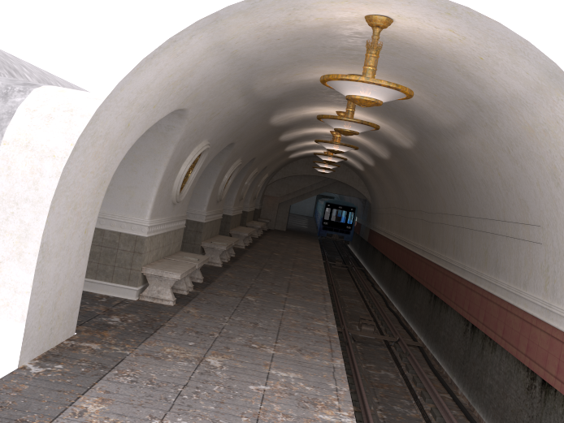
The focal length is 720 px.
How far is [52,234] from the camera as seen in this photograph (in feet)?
22.5

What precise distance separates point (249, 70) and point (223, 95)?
87 cm

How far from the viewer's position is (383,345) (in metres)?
17.0

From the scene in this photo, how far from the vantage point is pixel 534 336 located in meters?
9.54

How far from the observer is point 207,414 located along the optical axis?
6278 millimetres

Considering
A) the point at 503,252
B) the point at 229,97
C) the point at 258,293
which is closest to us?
the point at 229,97

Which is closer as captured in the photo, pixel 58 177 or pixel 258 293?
pixel 58 177

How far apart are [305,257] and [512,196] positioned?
1366 cm

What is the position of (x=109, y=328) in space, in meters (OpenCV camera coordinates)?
(-2.10, 1.42, 8.83)

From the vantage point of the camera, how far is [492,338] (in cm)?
1143

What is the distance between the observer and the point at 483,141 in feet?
34.5

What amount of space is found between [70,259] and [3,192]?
1.41 meters

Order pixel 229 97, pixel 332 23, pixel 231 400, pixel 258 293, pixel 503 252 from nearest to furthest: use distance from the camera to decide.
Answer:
pixel 231 400
pixel 332 23
pixel 229 97
pixel 503 252
pixel 258 293

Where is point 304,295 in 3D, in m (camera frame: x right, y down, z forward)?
(0.46, 1.72, 14.82)

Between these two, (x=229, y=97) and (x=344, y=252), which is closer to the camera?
(x=229, y=97)

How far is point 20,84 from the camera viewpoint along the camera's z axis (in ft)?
30.1

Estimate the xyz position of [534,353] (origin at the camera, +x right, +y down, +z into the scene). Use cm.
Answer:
(331, 186, 943)

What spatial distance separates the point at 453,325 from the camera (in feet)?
48.4

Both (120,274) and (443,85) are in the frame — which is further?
(120,274)

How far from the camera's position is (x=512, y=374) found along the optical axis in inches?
412

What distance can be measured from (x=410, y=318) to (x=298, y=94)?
9082 mm

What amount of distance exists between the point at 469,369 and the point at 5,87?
29.4 ft

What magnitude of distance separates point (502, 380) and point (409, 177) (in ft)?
30.7
